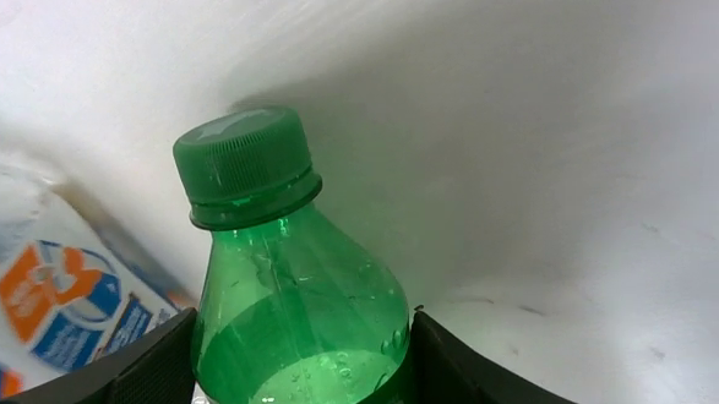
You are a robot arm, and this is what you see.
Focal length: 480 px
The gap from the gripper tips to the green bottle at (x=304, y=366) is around 4.6 cm.
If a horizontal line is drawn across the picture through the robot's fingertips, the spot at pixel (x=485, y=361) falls below it.
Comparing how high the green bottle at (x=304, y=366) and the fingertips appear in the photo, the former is lower.
